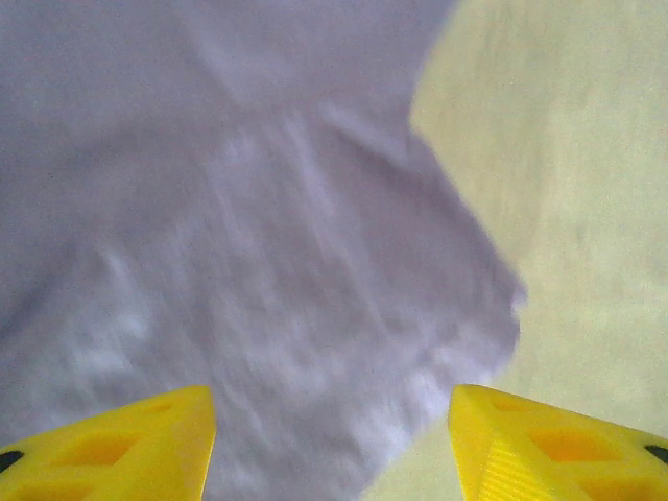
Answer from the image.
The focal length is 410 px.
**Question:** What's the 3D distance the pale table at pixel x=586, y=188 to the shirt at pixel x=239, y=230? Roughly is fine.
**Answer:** About 6 inches

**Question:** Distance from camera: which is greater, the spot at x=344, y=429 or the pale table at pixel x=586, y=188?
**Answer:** The pale table at pixel x=586, y=188

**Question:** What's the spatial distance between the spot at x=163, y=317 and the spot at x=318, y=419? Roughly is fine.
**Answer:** About 3 inches

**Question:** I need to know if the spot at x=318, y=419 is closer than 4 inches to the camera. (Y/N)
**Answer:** N

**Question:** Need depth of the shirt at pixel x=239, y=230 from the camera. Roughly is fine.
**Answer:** About 6 inches

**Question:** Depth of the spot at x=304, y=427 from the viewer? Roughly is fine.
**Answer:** About 6 inches

